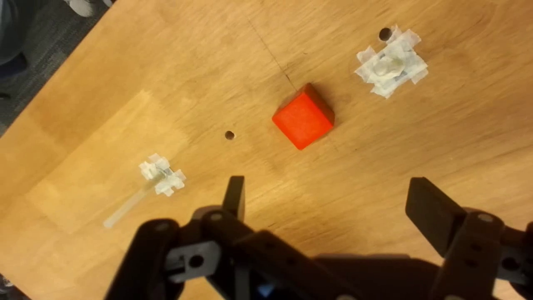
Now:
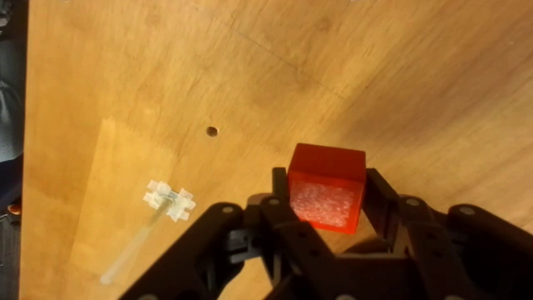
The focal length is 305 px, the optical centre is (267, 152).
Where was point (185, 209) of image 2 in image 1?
[172, 187]
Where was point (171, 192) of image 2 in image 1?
[168, 169]
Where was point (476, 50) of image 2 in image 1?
[431, 154]
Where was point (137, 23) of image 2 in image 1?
[214, 37]
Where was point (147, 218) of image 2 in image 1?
[134, 183]
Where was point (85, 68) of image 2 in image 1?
[151, 47]
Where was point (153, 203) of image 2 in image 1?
[146, 172]
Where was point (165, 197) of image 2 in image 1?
[160, 171]
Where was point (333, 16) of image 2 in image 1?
[355, 96]
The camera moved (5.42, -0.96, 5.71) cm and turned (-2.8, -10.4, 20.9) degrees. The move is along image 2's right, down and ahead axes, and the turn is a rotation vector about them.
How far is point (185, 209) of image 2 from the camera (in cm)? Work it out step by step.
Same point in image 1: (172, 187)
Lens distortion: small
Without the rotation = (172, 187) rotated by (2.8, 10.4, -20.9) degrees = (244, 192)
Disparity in x = 244 - 185 = 59 px
Pixels from centre = 244 - 267 = -23 px
Depth = (focal length × move right - pixels from centre × move ahead) / disparity = (305 × 5.42 - (-23) × 5.71) / 59 = (1653.1 - (-131.33)) / 59 = 1784.43 / 59 = 30.2 cm
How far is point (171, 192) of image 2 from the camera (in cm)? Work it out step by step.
Same point in image 1: (168, 169)
Lens distortion: small
Without the rotation = (168, 169) rotated by (2.8, 10.4, -20.9) degrees = (235, 177)
Disparity in x = 235 - 171 = 64 px
Pixels from centre = 235 - 267 = -32 px
Depth = (focal length × move right - pixels from centre × move ahead) / disparity = (305 × 5.42 - (-32) × 5.71) / 64 = (1653.1 - (-182.72)) / 64 = 1835.82 / 64 = 28.7 cm
